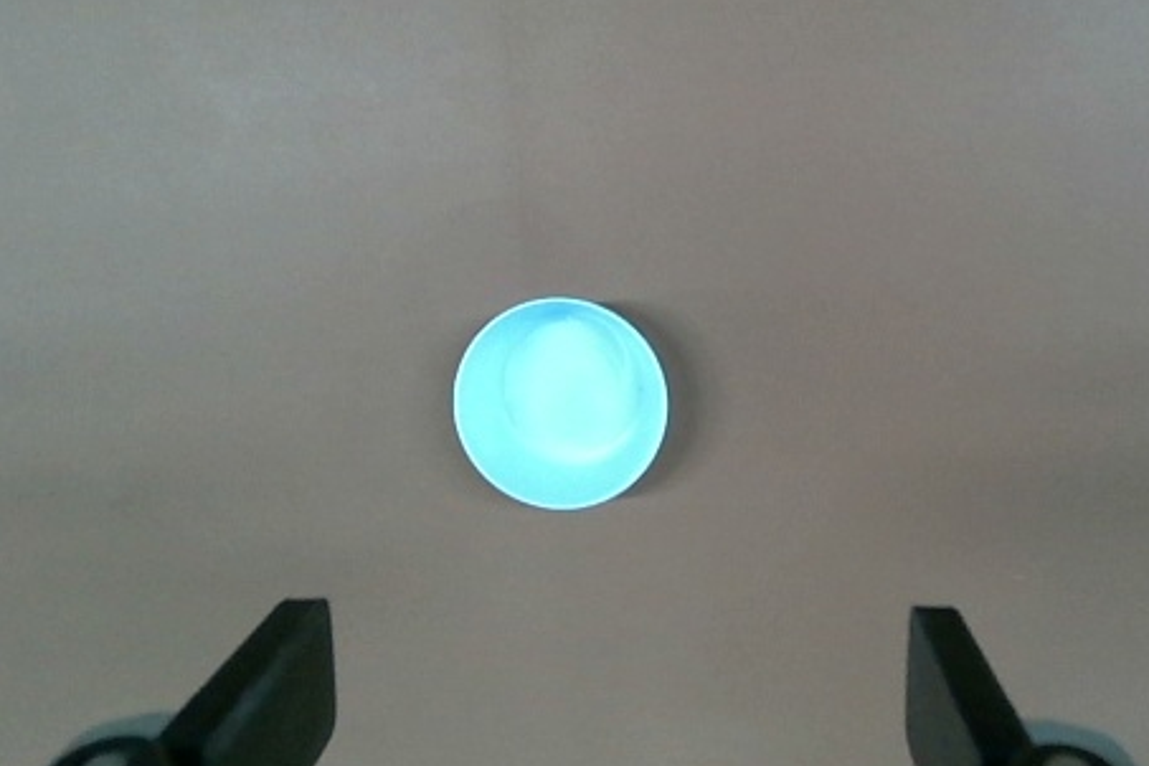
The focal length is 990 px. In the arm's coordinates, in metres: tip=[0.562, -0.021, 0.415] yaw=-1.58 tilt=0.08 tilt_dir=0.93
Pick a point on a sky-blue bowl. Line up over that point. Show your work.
Sky-blue bowl: at (561, 384)
Spot straight below the gripper: (712, 323)
Offset right in the image: about -0.090 m
Offset up in the image: about -0.035 m
Image right, in the arm's axes = (cos(yaw), sin(yaw)) = (cos(-1.58), sin(-1.58)) = (-0.009, -1.000)
Image up, in the arm's axes = (-sin(yaw), cos(yaw)) = (1.000, -0.009)
Move = offset right * image right + offset up * image up = -0.090 * (-0.009, -1.000) + (-0.035) * (1.000, -0.009) = (-0.034, 0.090) m
Target = tip + move = (0.562, -0.021) + (-0.034, 0.090) = (0.528, 0.069) m
Distance to move = sqrt((-0.034)^2 + 0.090^2) = 0.096 m
Already lined up (within 0.02 m)? 0.096 >= 0.02, so no
